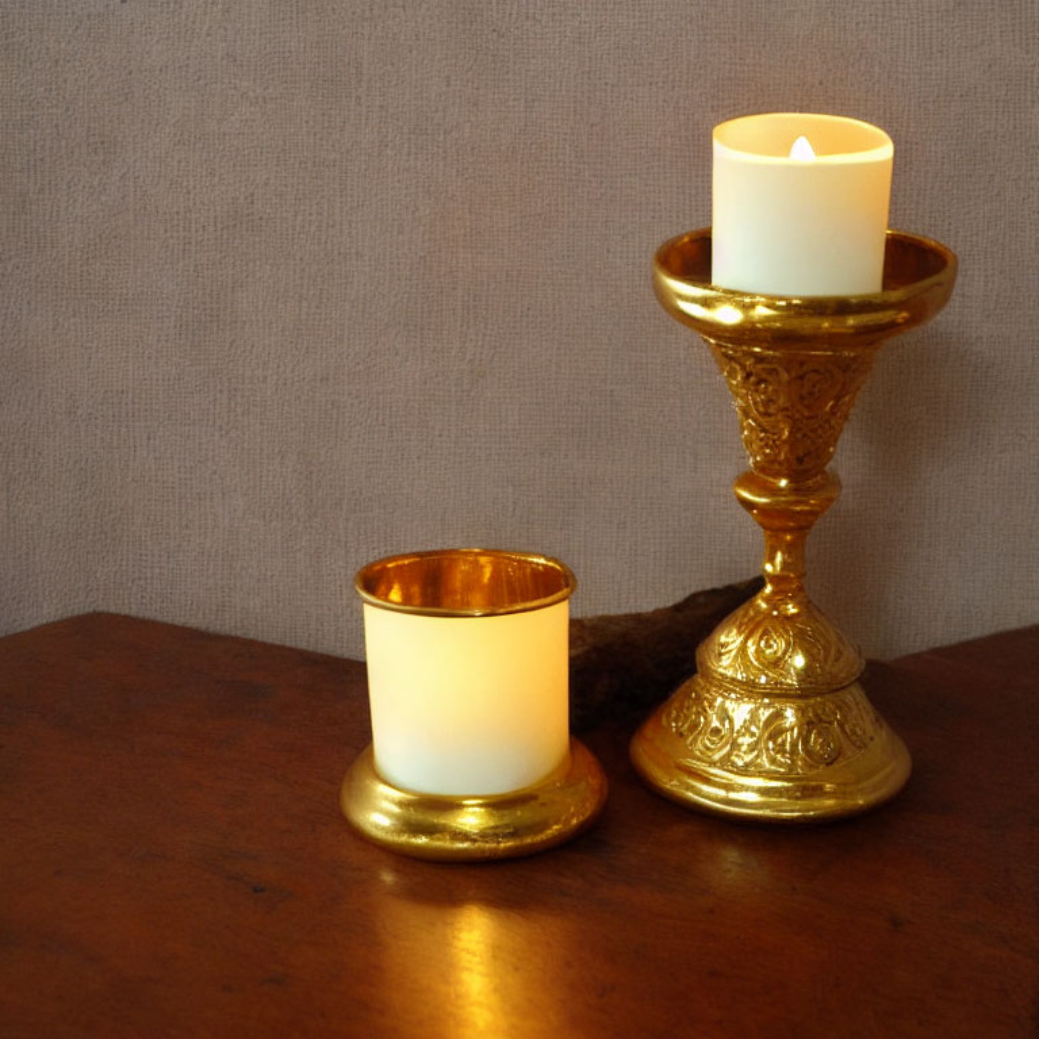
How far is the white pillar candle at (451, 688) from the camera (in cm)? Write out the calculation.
Opposite edges: (465, 548), (465, 798)
True span ≈ 9.2 cm
Span in the image = 798 - 548 = 250 px
Focal length ≈ 3100 px
Distance = focal length · true span / span in the image = 3100 · 9.2 / 250 = 114.1 cm
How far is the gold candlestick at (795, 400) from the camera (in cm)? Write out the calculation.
Opposite edges: (892, 231), (866, 809)
True span ≈ 21.9 cm
Span in the image = √((892 - 866)² + (809 - 231)²) = 579 px
Distance = focal length · true span / span in the image = 3100 · 21.9 / 579 = 117.3 cm
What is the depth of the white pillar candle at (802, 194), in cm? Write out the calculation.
Opposite edges: (802, 113), (802, 298)
True span ≈ 6.7 cm
Span in the image = 298 - 113 = 185 px
Distance = focal length · true span / span in the image = 3100 · 6.7 / 185 = 112.3 cm
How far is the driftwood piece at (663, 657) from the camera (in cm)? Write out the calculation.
Opposite edges: (569, 631), (761, 587)
True span ≈ 8.0 cm
Span in the image = √((761 - 569)² + (631 - 587)²) = 197 px
Distance = focal length · true span / span in the image = 3100 · 8.0 / 197 = 125.9 cm
